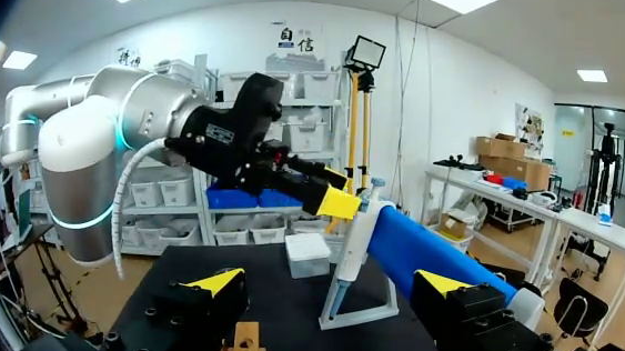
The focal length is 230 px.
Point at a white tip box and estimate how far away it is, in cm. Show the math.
Pixel: (306, 256)
Edges: (288, 256), (330, 256)
Span in pixels = 330 − 288 = 42 px
Actual span ≈ 10.6 cm
Distance = focal length × actual span / span in pixels = 230 × 10.6 / 42 = 58.0 cm
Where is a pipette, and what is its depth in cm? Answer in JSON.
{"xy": [351, 253], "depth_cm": 30.0}
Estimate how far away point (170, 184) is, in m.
1.642
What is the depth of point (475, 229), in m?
2.540
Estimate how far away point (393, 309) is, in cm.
42.6
